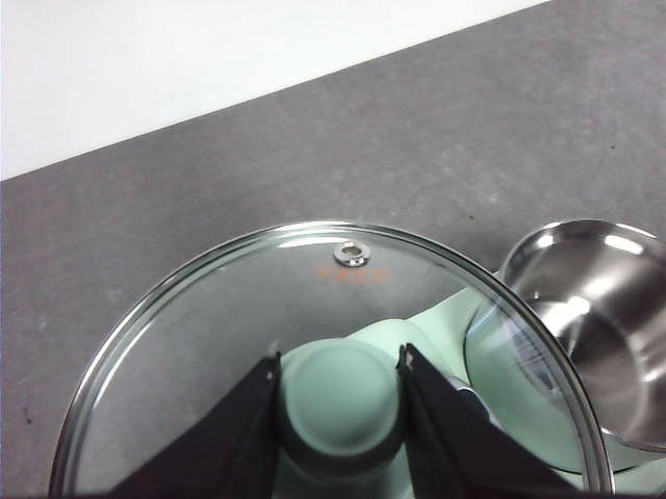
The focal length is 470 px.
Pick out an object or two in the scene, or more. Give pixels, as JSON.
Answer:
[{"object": "glass lid", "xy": [260, 323]}]

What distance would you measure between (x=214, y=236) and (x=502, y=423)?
394 mm

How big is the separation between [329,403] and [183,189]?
18.39 inches

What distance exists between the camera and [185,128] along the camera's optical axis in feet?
1.904

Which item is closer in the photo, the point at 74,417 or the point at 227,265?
the point at 74,417

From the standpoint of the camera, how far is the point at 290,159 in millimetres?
557

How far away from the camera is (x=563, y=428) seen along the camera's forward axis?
14.5 cm

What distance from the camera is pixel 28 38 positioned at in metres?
0.433

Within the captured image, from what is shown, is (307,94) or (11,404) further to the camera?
(307,94)

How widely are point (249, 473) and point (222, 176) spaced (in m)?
0.485

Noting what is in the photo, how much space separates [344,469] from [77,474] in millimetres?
81

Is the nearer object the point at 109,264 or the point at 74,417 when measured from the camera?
the point at 74,417

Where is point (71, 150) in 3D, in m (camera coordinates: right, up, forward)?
(-0.306, 0.114, 0.540)

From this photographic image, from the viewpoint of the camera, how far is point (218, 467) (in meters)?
0.075

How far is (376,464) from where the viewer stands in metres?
0.099

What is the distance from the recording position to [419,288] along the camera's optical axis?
6.58 inches

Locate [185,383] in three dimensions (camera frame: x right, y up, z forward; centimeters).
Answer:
(-4.7, -4.1, 14.5)

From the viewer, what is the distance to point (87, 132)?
0.534 meters
